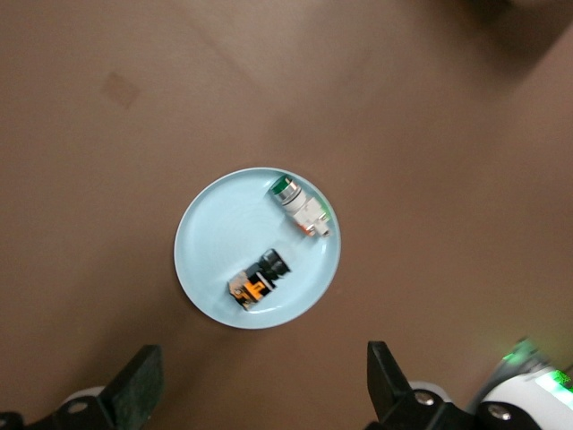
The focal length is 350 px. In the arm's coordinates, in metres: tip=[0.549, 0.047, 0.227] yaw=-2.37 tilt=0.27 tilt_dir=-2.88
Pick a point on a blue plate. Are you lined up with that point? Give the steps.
Blue plate: pixel (211, 242)
Where the gripper would land: (230, 232)
Gap right in the image ≈ -0.021 m
Gap up in the image ≈ -0.010 m
Image right, in the arm's axes = (cos(yaw), sin(yaw)) = (cos(-2.37), sin(-2.37)) = (-0.717, -0.697)
Image up, in the arm's axes = (-sin(yaw), cos(yaw)) = (0.697, -0.717)
Move = gap right × image right + gap up × image up = -0.021 × (-0.717, -0.697) + (-0.010) × (0.697, -0.717) = (0.008, 0.022) m
Target = tip + move = (0.549, 0.047) + (0.008, 0.022) = (0.557, 0.069) m
Length of the move = √(0.008² + 0.022²) = 0.023 m
Lined up (within 0.02 m)? 0.023 ≥ 0.02, so no
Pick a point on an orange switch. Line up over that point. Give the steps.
Orange switch: pixel (258, 279)
Where the gripper would land: (230, 232)
Gap right in the image ≈ 0.024 m
Gap up in the image ≈ -0.047 m
Image right, in the arm's axes = (cos(yaw), sin(yaw)) = (cos(-2.37), sin(-2.37)) = (-0.717, -0.697)
Image up, in the arm's axes = (-sin(yaw), cos(yaw)) = (0.697, -0.717)
Move = gap right × image right + gap up × image up = 0.024 × (-0.717, -0.697) + (-0.047) × (0.697, -0.717) = (-0.050, 0.017) m
Target = tip + move = (0.549, 0.047) + (-0.050, 0.017) = (0.499, 0.064) m
Length of the move = √((-0.050)² + 0.017²) = 0.053 m
Already lined up (within 0.02 m)? 0.053 ≥ 0.02, so no
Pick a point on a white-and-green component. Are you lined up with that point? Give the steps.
White-and-green component: pixel (300, 205)
Where the gripper would land: (230, 232)
Gap right in the image ≈ 0.074 m
Gap up in the image ≈ 0.029 m
Image right, in the arm's axes = (cos(yaw), sin(yaw)) = (cos(-2.37), sin(-2.37)) = (-0.717, -0.697)
Image up, in the arm's axes = (-sin(yaw), cos(yaw)) = (0.697, -0.717)
Move = gap right × image right + gap up × image up = 0.074 × (-0.717, -0.697) + 0.029 × (0.697, -0.717) = (-0.033, -0.072) m
Target = tip + move = (0.549, 0.047) + (-0.033, -0.072) = (0.516, -0.025) m
Length of the move = √((-0.033)² + (-0.072)²) = 0.079 m
Lined up (within 0.02 m)? 0.079 ≥ 0.02, so no
